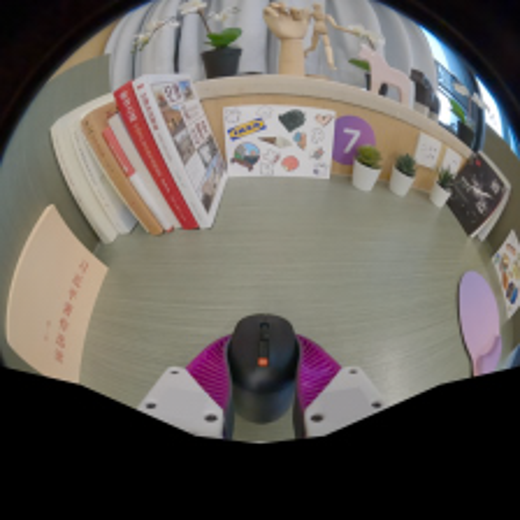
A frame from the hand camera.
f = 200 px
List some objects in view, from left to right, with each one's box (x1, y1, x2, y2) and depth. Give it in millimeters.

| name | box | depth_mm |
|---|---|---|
| red and white book | [104, 114, 181, 232] | 167 |
| red and white book | [114, 81, 200, 230] | 174 |
| red and white book | [132, 74, 228, 230] | 210 |
| sticker sheet | [223, 104, 337, 179] | 338 |
| purple round sign | [332, 116, 376, 165] | 320 |
| small potted succulent | [353, 144, 381, 190] | 317 |
| small potted succulent | [390, 153, 416, 197] | 329 |

